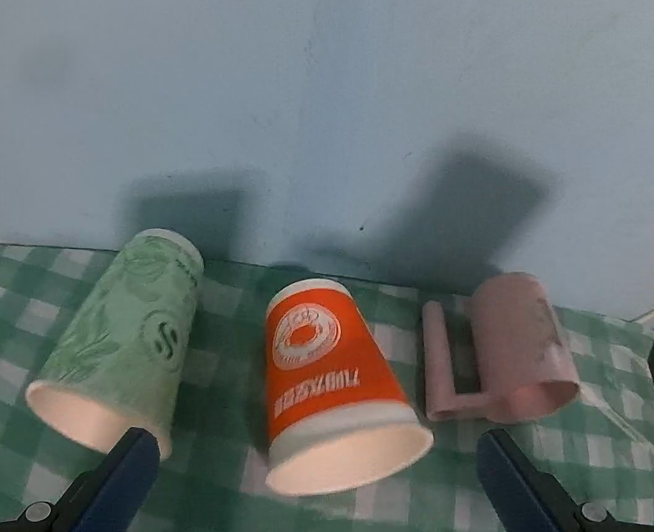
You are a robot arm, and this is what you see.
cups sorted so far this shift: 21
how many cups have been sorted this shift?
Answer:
21 cups have been sorted so far this shift.
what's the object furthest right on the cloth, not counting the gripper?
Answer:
It's a pink mug with a handle, tipped upside down.
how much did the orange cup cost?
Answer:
Can't tell from the photo.
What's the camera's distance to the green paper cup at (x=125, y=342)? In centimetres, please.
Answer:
16.6cm.
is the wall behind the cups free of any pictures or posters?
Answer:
Yes, it's bare.
